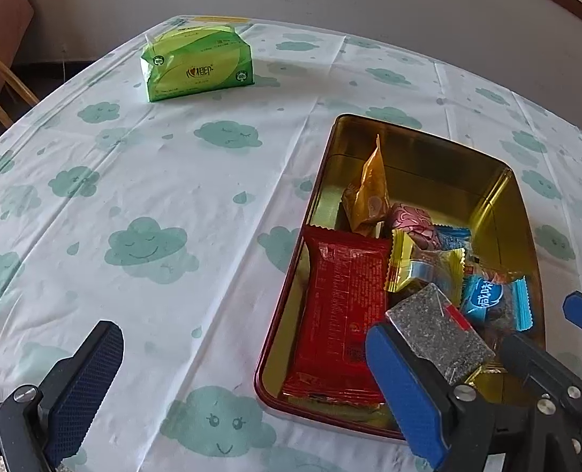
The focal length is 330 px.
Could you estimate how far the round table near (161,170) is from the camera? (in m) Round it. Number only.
0.29

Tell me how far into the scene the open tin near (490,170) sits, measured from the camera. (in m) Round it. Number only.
0.27

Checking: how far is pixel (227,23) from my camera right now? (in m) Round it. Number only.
0.55

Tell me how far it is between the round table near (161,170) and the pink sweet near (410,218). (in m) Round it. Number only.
0.22

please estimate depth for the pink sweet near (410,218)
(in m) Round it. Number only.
0.23

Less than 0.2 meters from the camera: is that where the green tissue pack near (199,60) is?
no

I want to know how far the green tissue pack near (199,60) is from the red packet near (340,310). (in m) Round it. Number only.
0.32

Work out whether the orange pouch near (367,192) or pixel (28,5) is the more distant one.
pixel (28,5)

